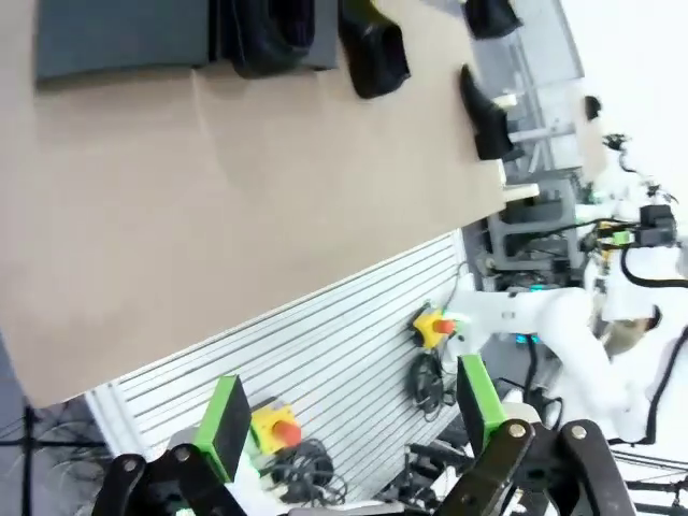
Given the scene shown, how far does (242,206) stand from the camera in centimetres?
52.3

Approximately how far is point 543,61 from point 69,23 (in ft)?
14.220

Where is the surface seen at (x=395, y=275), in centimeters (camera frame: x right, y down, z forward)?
(11.7, 2.9, 95.2)

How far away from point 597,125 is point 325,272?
2.737 m

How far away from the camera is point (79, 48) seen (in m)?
0.301

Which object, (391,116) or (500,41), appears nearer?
(391,116)

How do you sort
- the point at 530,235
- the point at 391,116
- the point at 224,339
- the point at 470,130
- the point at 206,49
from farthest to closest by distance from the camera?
the point at 530,235 → the point at 470,130 → the point at 391,116 → the point at 224,339 → the point at 206,49

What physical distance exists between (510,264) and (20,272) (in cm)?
284.1

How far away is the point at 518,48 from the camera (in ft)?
11.546

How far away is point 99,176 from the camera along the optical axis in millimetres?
387

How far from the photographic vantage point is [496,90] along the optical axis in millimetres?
3173

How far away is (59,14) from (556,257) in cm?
290.8

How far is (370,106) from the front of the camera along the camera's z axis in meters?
0.704

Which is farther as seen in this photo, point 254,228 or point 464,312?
point 464,312

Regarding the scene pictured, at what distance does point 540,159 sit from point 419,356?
11.807 ft

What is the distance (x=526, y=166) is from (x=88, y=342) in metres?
3.628

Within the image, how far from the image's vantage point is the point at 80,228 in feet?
1.222

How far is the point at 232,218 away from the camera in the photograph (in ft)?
1.684

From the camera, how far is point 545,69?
11.146 feet

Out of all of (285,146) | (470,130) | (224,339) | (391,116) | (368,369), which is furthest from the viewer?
(470,130)

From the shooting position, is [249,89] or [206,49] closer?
[206,49]

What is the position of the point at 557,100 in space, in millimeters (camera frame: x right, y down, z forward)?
(2168, -1687, 3384)

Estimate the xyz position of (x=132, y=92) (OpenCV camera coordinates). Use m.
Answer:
(-0.271, -0.216, 0.409)
